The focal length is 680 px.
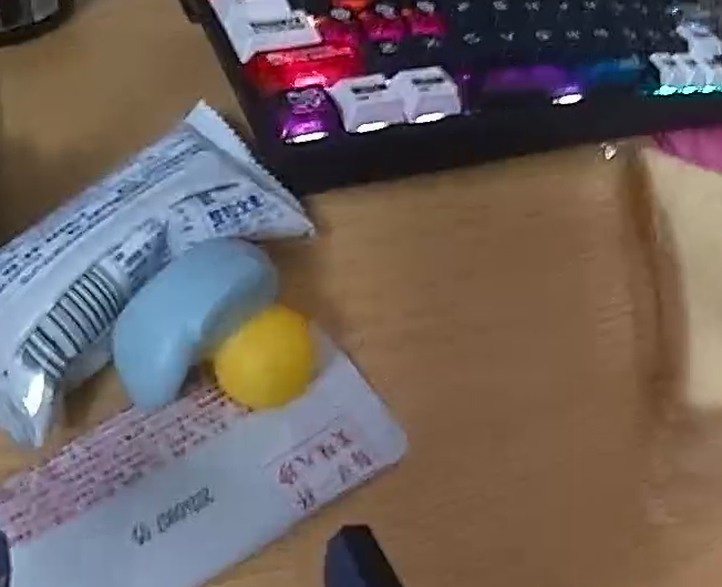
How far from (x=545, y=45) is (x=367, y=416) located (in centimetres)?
17.6

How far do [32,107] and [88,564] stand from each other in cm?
16.9

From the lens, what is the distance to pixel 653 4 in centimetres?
31.2

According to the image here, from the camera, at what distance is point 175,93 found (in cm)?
24.1

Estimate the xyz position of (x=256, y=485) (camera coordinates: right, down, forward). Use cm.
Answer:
(-2.5, 4.7, 16.1)

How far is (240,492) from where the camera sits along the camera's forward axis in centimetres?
15.9

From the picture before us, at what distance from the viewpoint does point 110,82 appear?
238 mm

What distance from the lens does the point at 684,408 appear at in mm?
206

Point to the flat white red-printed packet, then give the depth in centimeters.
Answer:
[125,522], 14.4 centimeters

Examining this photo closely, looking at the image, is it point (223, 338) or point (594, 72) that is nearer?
point (223, 338)

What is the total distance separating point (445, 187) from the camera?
0.243 meters

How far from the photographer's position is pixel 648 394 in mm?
217

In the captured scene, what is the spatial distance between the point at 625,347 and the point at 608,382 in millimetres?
17

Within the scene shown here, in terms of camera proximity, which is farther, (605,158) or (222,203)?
(605,158)

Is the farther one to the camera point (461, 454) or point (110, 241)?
point (461, 454)

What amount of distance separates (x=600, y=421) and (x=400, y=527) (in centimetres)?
7.8

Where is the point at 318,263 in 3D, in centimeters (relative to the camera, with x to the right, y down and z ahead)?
(-1.3, -0.9, 21.1)

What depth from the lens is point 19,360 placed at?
148 mm
